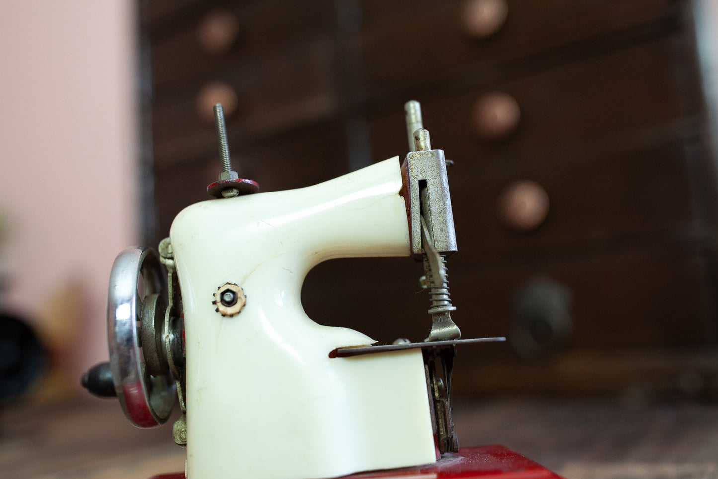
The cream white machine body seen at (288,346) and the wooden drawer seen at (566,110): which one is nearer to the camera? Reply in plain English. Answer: It's the cream white machine body.
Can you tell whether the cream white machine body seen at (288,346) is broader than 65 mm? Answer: Yes
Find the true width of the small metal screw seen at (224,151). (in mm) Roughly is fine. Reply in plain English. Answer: My estimate is 3 mm.
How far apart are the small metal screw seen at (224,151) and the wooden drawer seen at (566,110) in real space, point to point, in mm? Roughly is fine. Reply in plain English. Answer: Best guess: 289 mm.
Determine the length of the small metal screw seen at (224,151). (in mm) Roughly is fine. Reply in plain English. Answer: It comes to about 35 mm.
